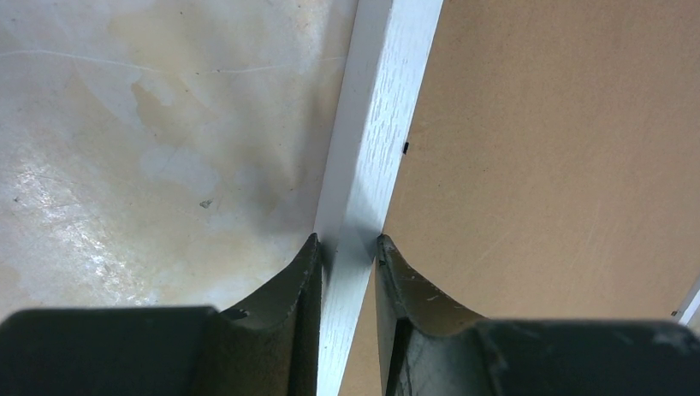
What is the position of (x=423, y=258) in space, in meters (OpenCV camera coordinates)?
(0.035, 0.029, 0.178)

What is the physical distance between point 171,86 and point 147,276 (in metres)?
0.071

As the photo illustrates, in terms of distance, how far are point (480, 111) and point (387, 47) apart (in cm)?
6.7

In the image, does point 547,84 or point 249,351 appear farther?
point 547,84

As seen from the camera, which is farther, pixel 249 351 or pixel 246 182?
pixel 246 182

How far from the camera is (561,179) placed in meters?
0.192

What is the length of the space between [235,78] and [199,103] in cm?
1.5

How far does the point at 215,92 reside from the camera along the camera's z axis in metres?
0.122

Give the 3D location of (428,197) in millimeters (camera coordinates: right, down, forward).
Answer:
(35, 0, 165)

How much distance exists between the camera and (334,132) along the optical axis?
0.459ft

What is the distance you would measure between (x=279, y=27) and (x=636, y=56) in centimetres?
17.8

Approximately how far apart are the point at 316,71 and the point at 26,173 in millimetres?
96

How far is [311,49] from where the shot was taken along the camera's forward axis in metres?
0.128

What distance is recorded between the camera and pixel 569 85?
0.563 ft

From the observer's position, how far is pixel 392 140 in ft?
0.405

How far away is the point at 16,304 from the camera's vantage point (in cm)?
12.5

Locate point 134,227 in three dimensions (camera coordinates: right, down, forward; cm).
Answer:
(-7.6, 1.0, 13.0)

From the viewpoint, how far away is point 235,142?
13.1 centimetres

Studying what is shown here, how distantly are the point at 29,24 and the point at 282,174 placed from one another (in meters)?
0.084

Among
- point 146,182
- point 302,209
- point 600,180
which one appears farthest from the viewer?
point 600,180

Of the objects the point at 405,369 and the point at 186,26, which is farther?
the point at 186,26

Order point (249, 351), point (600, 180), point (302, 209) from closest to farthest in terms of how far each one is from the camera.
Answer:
point (249, 351)
point (302, 209)
point (600, 180)

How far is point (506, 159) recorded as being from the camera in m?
0.174
